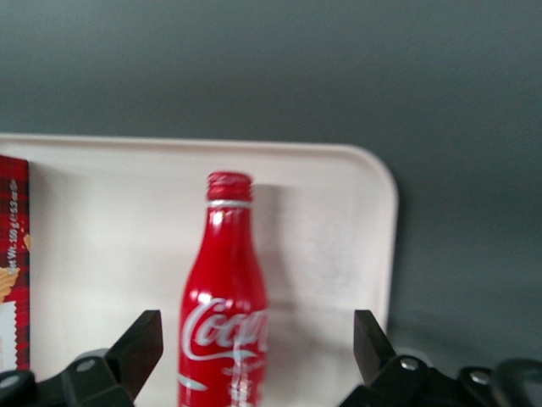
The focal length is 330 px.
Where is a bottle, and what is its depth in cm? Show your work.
Position in the image: (224, 280)
Endpoints: (185, 288), (266, 291)
Span in the image = sqrt((266 - 185)^2 + (291 - 288)^2) = 81 px
Real span ≈ 4.8 cm
Depth = focal length * real span / span in the image = 330 * 4.8 / 81 = 19.6 cm
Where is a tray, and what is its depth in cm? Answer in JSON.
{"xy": [339, 220], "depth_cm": 22.3}
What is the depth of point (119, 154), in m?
0.276
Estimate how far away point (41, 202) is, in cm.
29.0
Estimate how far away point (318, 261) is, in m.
0.223
